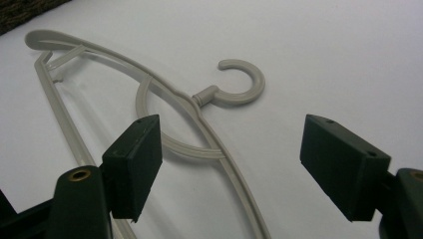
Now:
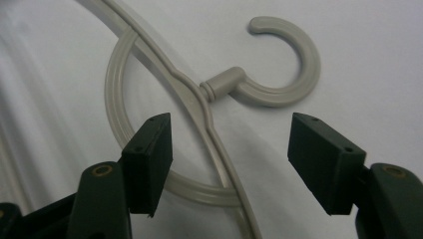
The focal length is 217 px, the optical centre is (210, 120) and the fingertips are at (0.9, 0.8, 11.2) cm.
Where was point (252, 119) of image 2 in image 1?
[228, 114]
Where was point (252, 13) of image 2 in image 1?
[219, 59]
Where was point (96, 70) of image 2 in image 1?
[127, 101]
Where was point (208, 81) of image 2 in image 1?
[197, 94]
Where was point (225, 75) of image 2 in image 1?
[207, 90]
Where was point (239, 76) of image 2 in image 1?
[215, 89]
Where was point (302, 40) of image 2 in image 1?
[252, 68]
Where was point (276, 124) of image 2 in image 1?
[245, 115]
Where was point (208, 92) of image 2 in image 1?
[197, 99]
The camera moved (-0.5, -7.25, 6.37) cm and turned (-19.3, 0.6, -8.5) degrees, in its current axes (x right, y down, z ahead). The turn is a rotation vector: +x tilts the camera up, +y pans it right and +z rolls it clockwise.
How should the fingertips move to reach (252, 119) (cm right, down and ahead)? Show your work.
Match in image 1: (228, 114)
Lens distortion: small
Corrected for the turn = (228, 114) rotated by (19.3, -0.6, 8.5) degrees = (233, 40)
Disparity in y = 40 − 119 = -79 px
Pixels from centre = 40 − 120 = -80 px
Depth = (focal length × move down − pixels from centre × move ahead) ÷ disparity = (217 × (-7.25) − (-80) × 6.37) ÷ (-79) = (-1573.25 − (-509.6)) ÷ (-79) = -1063.65 ÷ (-79) = 13.5 cm
Right of the camera = (x − centre x) × depth ÷ focal length = (252 − 210) × 13.5 ÷ 217 = 2.6 cm
Down from the camera = (y − centre y) × depth ÷ focal length = (119 − 120) × 13.5 ÷ 217 = -0.1 cm
Offset = (right, down, depth) − fingertips = (2.6, -0.1, 13.5) − (0.9, 0.8, 11.2) = (1.7, -0.9, 2.3) cm
Between the fingers? no
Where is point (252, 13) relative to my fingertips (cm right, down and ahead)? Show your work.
Match in image 1: (219, 59)
Lens distortion: small
Corrected for the turn = (219, 59) rotated by (19.3, -0.6, 8.5) degrees = (235, -29)
Disparity in y = -29 − 13 = -42 px
Pixels from centre = -29 − 120 = -149 px
Depth = (focal length × move down − pixels from centre × move ahead) ÷ disparity = (217 × (-7.25) − (-149) × 6.37) ÷ (-42) = (-1573.25 − (-949.13)) ÷ (-42) = -624.12 ÷ (-42) = 14.9 cm
Right of the camera = (x − centre x) × depth ÷ focal length = (252 − 210) × 14.9 ÷ 217 = 2.9 cm
Down from the camera = (y − centre y) × depth ÷ focal length = (13 − 120) × 14.9 ÷ 217 = -7.3 cm
Offset = (right, down, depth) − fingertips = (2.9, -7.3, 14.9) − (0.9, 0.8, 11.2) = (2.0, -8.1, 3.7) cm
Between the fingers? no
